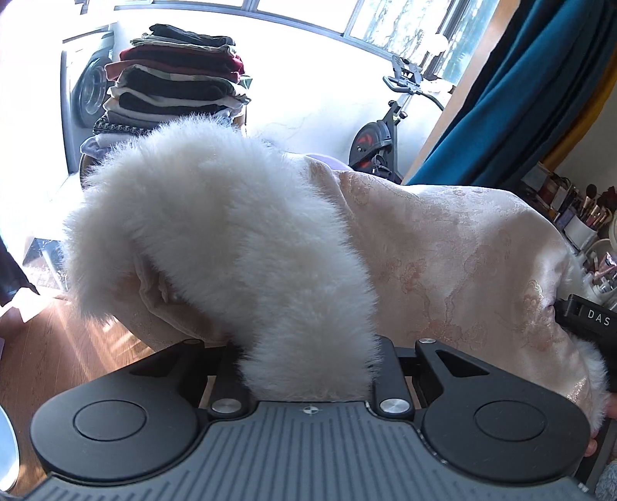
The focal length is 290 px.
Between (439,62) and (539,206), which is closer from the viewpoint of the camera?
(539,206)

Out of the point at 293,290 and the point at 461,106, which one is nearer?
the point at 293,290

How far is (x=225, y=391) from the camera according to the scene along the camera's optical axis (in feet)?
0.21

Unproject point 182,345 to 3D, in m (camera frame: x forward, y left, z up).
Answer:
(0.085, 0.042, -0.030)

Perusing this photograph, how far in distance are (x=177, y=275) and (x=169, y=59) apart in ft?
2.64

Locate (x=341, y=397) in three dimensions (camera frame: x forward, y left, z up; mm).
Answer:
(66, -8, -36)

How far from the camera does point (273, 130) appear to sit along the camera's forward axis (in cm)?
202.9

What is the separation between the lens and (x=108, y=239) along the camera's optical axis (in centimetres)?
7.3

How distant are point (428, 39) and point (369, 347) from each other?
2466 mm

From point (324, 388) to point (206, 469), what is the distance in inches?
1.41

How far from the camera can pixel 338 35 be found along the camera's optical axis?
159.4 centimetres

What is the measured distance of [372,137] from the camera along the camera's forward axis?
1.77 metres

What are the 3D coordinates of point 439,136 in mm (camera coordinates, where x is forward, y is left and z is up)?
(798, -415, 376)

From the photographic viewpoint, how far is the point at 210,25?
4.409 feet

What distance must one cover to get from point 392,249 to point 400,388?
3.83 inches

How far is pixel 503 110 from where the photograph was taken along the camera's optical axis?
55.8cm

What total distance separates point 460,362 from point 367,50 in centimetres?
218.6

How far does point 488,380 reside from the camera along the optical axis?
0.06 metres

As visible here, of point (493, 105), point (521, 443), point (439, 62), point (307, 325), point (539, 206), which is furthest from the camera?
point (439, 62)

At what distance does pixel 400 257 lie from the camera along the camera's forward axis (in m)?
0.15

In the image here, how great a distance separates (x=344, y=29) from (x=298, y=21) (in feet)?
1.13

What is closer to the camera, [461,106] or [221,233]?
[221,233]

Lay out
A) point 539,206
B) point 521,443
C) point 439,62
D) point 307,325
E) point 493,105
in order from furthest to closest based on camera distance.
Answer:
point 439,62, point 539,206, point 493,105, point 307,325, point 521,443
